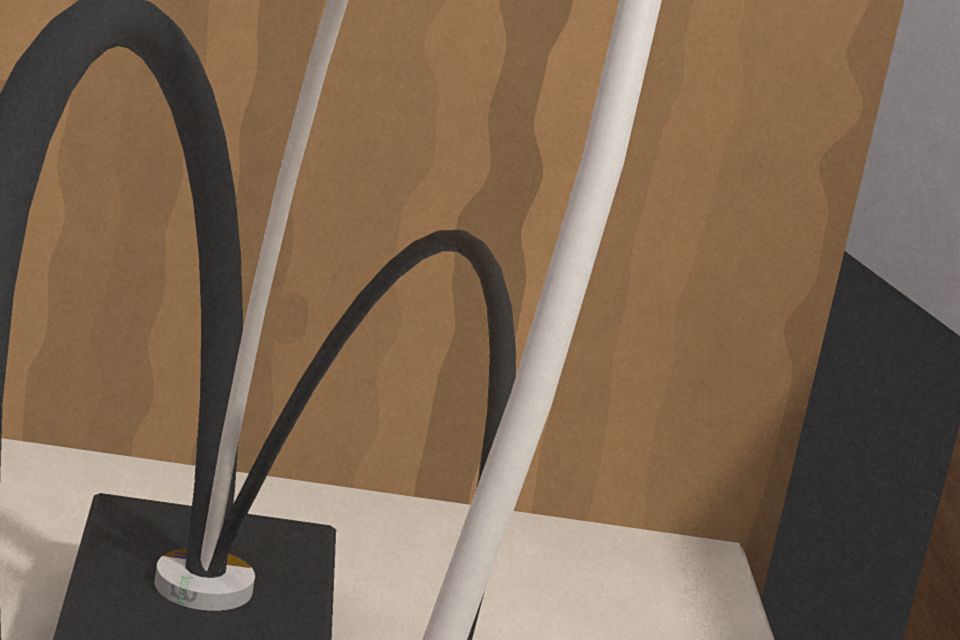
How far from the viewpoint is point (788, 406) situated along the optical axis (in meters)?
0.761

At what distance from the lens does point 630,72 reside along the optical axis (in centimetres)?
24.3

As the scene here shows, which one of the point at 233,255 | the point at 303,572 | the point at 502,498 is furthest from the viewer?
the point at 303,572

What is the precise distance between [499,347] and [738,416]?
0.385 meters

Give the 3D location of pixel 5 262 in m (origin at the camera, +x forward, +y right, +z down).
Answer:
(0.359, -0.074, -0.009)

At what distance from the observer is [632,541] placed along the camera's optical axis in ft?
2.504

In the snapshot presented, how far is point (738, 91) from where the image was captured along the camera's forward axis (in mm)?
723

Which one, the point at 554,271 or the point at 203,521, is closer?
the point at 554,271

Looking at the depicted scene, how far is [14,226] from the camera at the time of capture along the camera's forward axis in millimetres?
367

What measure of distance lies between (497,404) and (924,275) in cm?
344.8

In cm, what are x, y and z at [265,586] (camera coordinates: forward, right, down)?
(62.8, -5.9, 7.3)

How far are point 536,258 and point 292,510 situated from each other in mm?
113

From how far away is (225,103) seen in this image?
71.8cm

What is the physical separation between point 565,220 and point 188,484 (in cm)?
51.8

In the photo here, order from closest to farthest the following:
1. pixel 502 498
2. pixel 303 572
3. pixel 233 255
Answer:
pixel 502 498
pixel 233 255
pixel 303 572

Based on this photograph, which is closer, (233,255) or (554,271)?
(554,271)

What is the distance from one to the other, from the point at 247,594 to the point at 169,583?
2.1 cm

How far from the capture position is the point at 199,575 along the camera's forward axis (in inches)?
24.23

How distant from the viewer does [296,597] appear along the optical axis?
2.050 ft

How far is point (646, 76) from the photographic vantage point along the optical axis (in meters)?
0.720

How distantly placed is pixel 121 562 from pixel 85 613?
3.2 centimetres

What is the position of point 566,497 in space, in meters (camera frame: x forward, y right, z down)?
(0.769, 0.029, 0.059)
